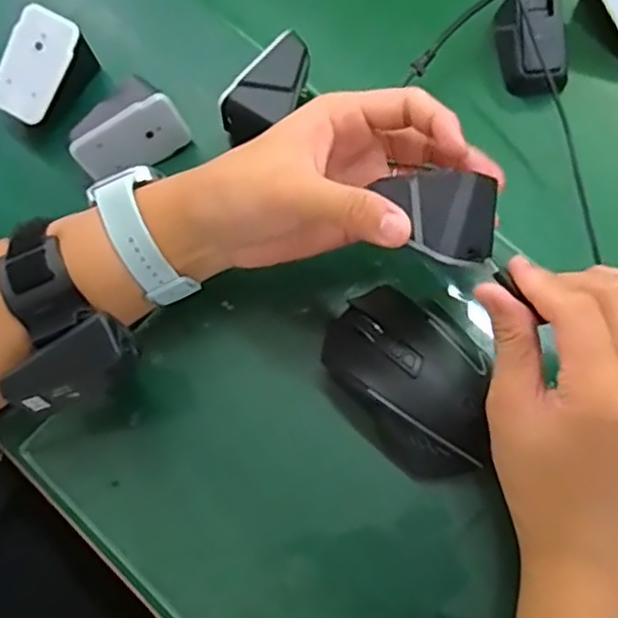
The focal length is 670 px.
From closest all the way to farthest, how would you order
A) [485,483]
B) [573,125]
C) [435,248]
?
[435,248], [485,483], [573,125]

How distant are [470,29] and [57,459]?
38.4 centimetres

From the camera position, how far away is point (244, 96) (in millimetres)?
423

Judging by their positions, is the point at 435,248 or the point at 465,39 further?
the point at 465,39

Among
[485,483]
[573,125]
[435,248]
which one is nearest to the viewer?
[435,248]

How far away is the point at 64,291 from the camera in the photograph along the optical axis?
0.369 m

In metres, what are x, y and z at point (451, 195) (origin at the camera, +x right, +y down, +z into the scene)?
(0.066, -0.050, 0.301)

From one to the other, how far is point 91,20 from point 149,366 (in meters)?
0.262

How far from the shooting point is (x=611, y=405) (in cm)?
25.2

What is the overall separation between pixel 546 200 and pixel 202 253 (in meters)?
0.227

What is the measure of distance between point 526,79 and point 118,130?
25.9 cm

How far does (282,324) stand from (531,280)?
177 mm

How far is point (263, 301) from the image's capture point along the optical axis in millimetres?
428

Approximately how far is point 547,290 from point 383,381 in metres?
0.116

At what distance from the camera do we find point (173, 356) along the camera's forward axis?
0.427m

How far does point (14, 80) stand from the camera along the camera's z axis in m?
0.472

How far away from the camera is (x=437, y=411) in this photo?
1.179ft

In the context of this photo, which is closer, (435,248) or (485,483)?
(435,248)

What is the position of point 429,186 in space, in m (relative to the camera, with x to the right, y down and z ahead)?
(0.057, -0.055, 0.307)

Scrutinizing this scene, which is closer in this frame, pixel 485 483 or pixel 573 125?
pixel 485 483

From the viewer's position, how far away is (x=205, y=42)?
50.7cm

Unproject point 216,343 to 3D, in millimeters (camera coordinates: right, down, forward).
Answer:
(-54, 23, 427)

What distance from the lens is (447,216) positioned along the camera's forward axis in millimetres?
300
